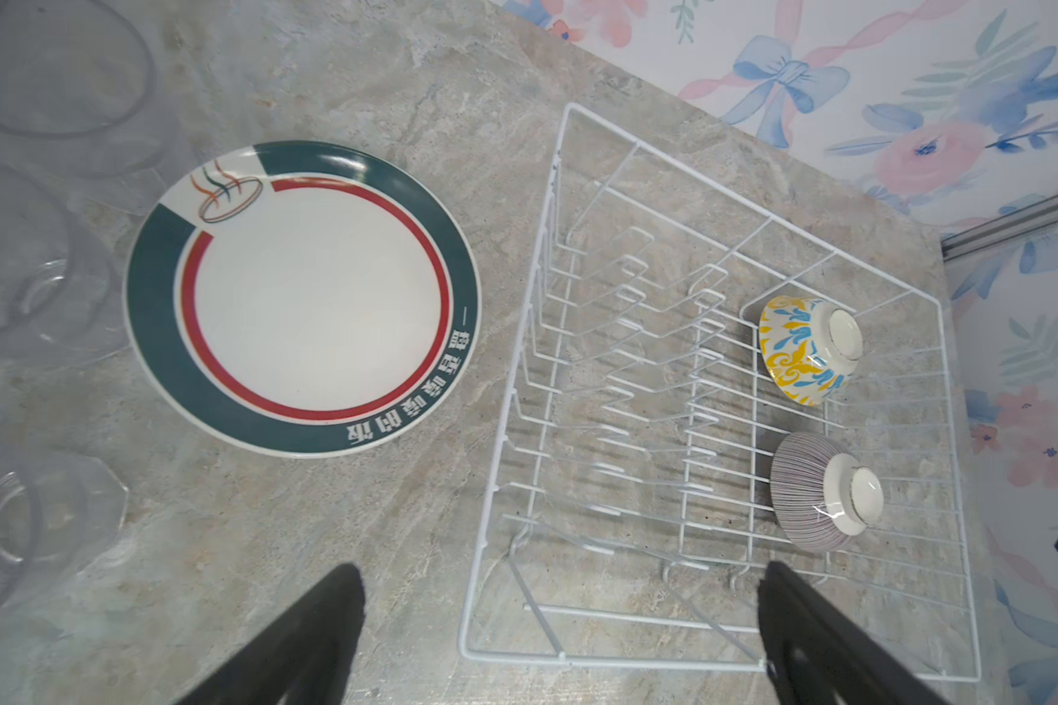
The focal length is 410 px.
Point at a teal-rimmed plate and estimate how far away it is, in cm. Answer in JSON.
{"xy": [306, 294], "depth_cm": 27.8}
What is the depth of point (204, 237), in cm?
25.4
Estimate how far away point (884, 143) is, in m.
0.567
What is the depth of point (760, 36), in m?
0.455
